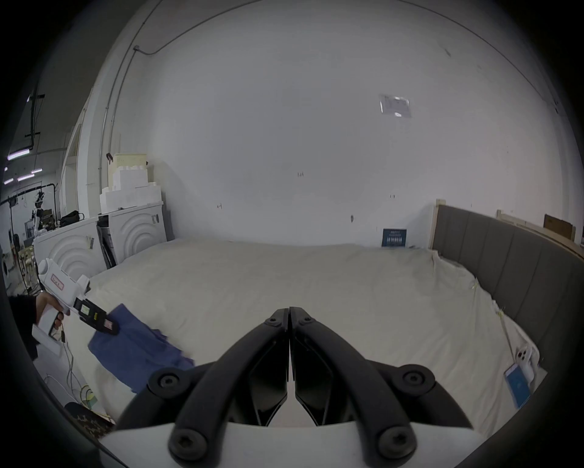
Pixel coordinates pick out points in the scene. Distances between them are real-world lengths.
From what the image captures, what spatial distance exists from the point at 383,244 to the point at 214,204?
1.289m

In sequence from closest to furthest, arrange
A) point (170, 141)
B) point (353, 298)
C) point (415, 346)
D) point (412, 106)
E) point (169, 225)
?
point (415, 346) → point (353, 298) → point (412, 106) → point (170, 141) → point (169, 225)

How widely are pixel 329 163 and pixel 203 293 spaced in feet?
3.248

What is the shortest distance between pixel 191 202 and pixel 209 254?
2.152 feet

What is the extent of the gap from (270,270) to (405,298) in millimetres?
568

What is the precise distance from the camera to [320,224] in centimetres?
113.8

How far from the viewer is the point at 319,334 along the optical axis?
0.073m

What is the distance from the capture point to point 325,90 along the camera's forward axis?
885 millimetres

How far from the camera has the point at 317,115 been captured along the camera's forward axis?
0.952 metres

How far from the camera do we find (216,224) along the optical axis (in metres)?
1.309

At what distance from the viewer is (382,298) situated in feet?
1.714

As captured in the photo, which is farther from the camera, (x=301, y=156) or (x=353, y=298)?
(x=301, y=156)

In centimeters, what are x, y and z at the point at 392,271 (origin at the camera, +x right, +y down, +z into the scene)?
(45.3, 16.8, 68.8)

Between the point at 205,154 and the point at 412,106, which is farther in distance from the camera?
the point at 205,154

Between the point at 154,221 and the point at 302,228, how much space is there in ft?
4.146

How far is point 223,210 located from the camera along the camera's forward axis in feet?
4.156

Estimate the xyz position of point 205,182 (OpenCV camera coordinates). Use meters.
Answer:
(-0.700, -0.421, 1.240)

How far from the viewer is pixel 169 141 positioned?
1.214 meters

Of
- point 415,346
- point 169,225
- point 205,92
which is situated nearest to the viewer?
point 415,346

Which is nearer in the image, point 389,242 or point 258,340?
point 258,340

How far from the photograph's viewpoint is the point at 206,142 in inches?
45.23

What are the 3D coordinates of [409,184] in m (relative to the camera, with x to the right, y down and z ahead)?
(0.776, -0.328, 0.943)

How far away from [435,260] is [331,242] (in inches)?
26.28
